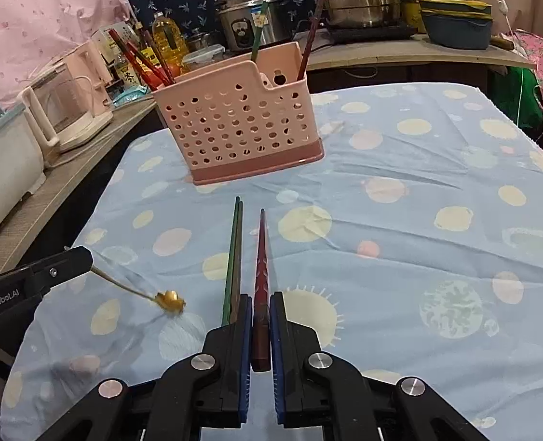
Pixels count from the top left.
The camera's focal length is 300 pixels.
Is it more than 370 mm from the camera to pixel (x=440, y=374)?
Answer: no
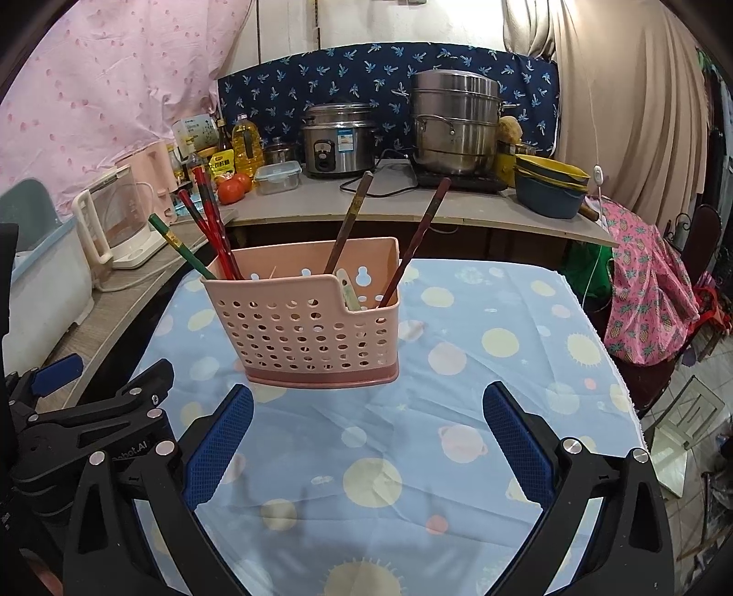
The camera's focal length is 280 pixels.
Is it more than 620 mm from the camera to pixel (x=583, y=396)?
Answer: no
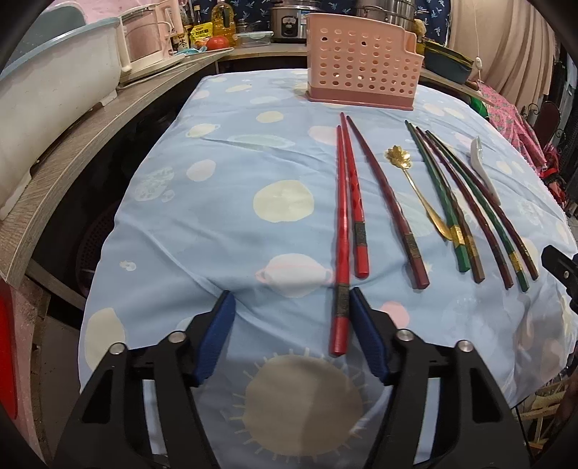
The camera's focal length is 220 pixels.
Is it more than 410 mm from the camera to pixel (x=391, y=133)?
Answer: no
